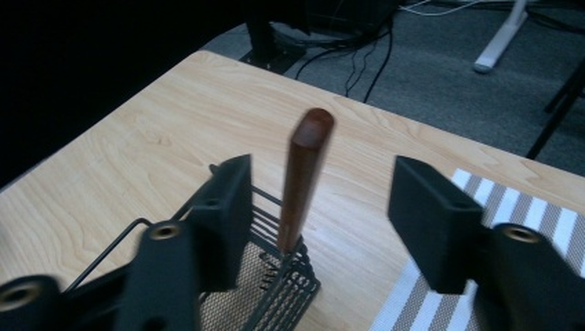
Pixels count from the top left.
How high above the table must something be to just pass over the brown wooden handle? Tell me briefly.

Its top is 8.7 inches up.

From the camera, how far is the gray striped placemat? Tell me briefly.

9.9 inches or so.

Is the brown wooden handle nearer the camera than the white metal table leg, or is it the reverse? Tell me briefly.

I'd say the brown wooden handle.

